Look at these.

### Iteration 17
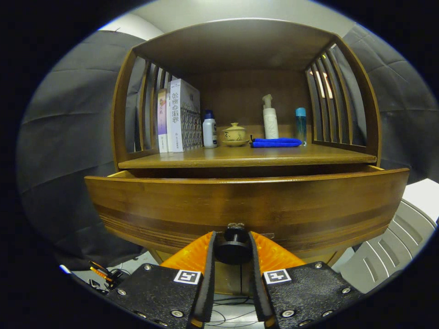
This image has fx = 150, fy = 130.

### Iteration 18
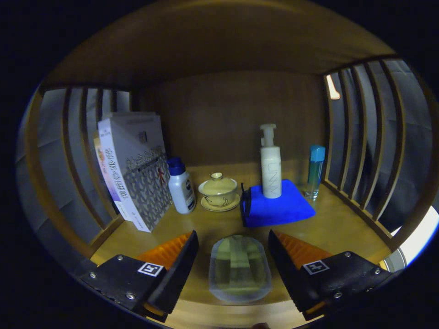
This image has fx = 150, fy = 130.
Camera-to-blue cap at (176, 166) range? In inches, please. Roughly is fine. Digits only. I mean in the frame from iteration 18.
11
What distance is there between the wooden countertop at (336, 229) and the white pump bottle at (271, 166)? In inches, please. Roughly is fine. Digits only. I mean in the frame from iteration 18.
8
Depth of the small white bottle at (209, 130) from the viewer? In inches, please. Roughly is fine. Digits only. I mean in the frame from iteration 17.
17
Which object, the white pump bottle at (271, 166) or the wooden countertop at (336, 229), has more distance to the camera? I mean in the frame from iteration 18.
white pump bottle
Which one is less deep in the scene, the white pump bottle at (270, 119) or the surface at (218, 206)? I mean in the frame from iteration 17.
surface at (218, 206)
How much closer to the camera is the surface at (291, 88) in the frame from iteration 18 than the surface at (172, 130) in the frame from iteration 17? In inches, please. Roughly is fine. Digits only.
3
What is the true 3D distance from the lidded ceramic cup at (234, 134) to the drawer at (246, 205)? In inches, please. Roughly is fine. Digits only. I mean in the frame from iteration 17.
13
